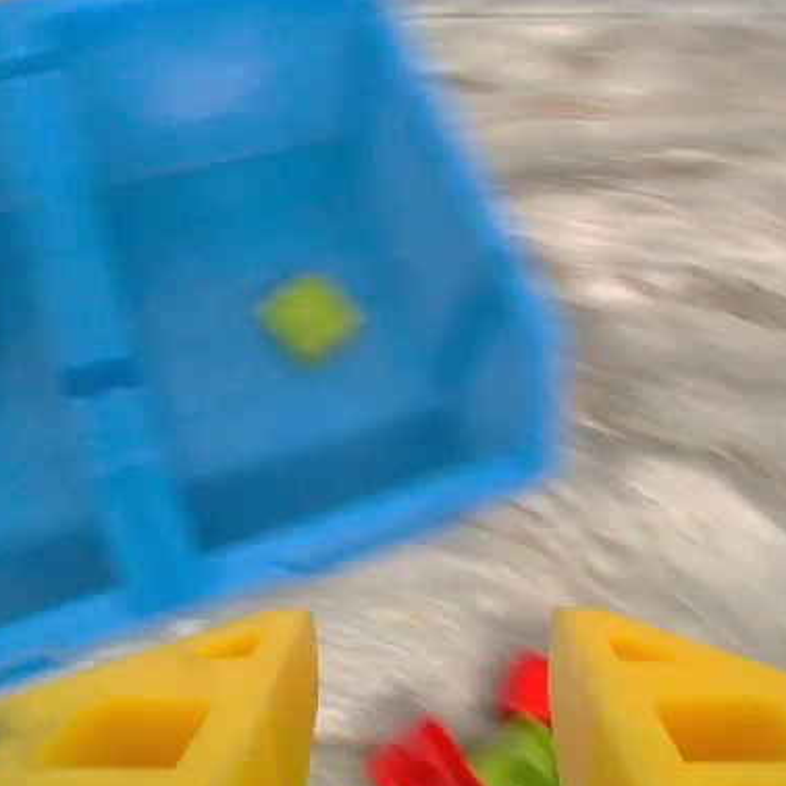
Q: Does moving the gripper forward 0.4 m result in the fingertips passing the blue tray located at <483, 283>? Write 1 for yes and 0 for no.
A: 1
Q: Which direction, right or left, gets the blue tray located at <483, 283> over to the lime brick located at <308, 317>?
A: Left.
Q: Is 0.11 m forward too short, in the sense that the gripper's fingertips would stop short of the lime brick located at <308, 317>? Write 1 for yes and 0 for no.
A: 1
